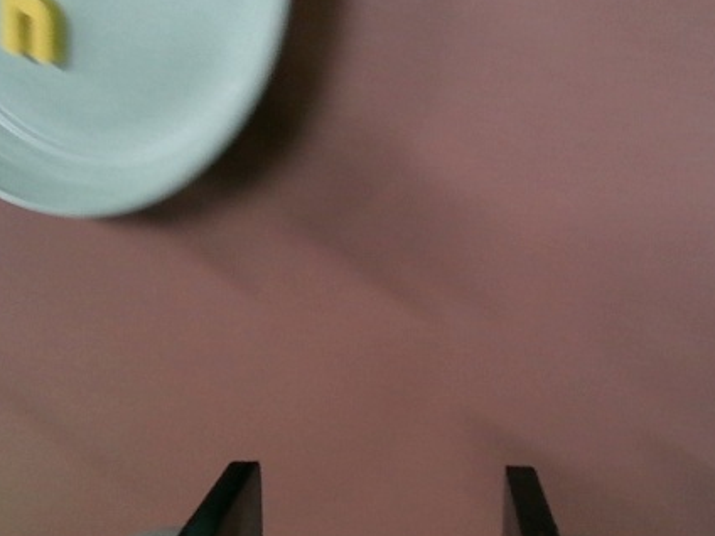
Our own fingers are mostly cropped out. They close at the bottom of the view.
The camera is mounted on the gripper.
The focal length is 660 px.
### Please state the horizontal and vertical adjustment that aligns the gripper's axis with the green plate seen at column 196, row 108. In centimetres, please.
Move 7.4 centimetres left and 11.4 centimetres up to align with the green plate seen at column 196, row 108.

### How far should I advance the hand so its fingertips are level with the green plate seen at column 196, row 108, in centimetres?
About 8.8 centimetres.

